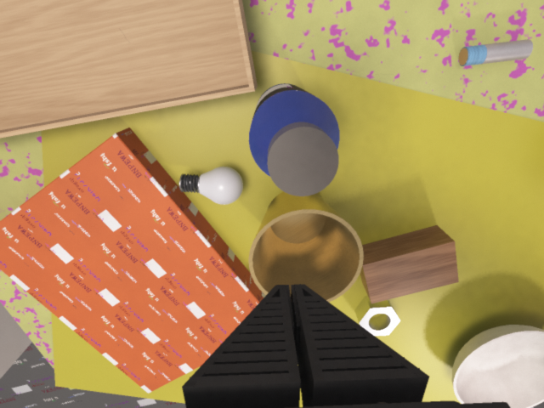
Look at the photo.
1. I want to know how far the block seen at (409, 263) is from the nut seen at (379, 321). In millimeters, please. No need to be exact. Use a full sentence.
distance from the block seen at (409, 263) to the nut seen at (379, 321) is roughly 97 mm
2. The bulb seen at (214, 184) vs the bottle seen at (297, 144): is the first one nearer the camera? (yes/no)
No
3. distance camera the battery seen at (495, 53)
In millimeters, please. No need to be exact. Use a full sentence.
Measured from the camera, the battery seen at (495, 53) is 250 mm away.
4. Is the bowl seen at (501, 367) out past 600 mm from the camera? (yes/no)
No
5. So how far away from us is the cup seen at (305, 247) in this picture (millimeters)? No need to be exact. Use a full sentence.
The distance between the lens and the cup seen at (305, 247) is 317 mm.
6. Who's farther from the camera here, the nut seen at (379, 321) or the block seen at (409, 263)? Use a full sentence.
As for the nut seen at (379, 321) and the block seen at (409, 263), the farther away is the nut.
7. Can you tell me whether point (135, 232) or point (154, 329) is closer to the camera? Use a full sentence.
Of point (135, 232) and point (154, 329), the one in front from the camera's view is point (135, 232).
